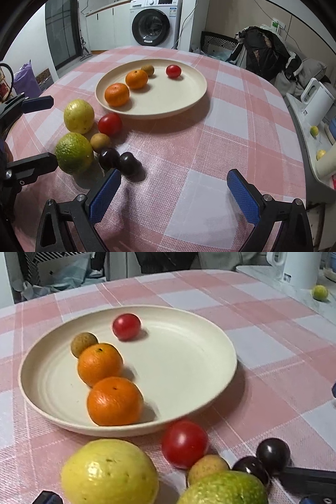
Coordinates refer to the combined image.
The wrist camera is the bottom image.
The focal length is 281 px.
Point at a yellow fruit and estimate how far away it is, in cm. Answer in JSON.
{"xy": [110, 481], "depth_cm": 12.6}
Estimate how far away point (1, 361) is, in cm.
27.5
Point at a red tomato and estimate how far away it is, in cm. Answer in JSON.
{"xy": [127, 327], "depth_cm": 28.2}
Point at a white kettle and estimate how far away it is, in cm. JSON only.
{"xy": [296, 253], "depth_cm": 69.3}
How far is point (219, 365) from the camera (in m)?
0.249
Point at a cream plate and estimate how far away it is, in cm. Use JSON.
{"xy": [187, 364], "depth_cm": 26.5}
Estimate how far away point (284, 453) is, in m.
0.172
